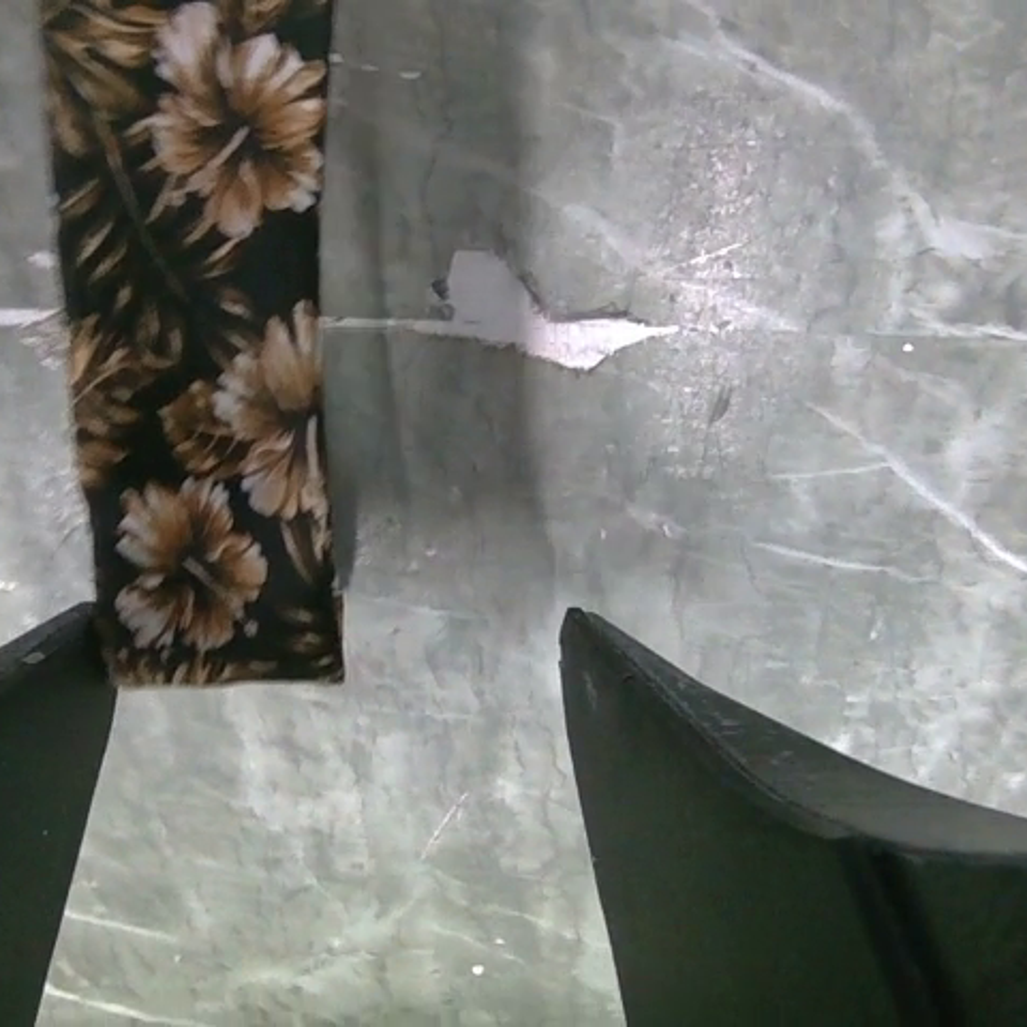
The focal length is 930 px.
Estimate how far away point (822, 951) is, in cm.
6.3
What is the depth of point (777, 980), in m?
0.070
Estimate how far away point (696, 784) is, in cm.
8.8
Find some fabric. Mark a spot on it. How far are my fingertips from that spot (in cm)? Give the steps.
Where the fingertips would meet: at (338, 628), depth ≈ 14.9 cm
Fabric: at (187, 86), depth ≈ 10.9 cm
Ahead = object depth − fingertip depth = 10.9 − 14.9 = -4.0 cm
Right of the fingertips ≈ -1.6 cm
Down from the fingertips ≈ -6.9 cm
Total distance = √(ahead² + right² + down²) = √((-4.0)² + (-1.6)² + (-6.9)²) = 8.1 cm
